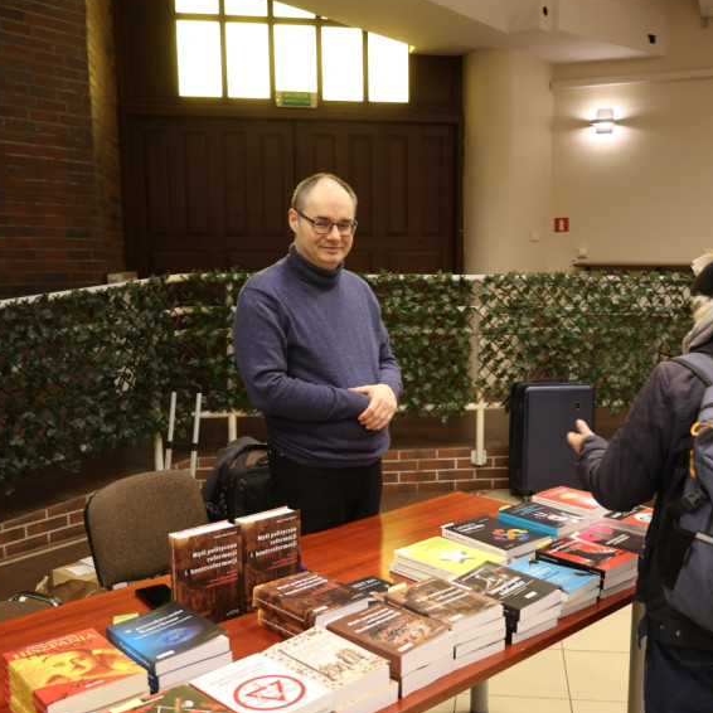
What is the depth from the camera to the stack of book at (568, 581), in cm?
186.1
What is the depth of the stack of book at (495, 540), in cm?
210.0
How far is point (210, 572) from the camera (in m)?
1.716
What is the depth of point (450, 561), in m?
1.959
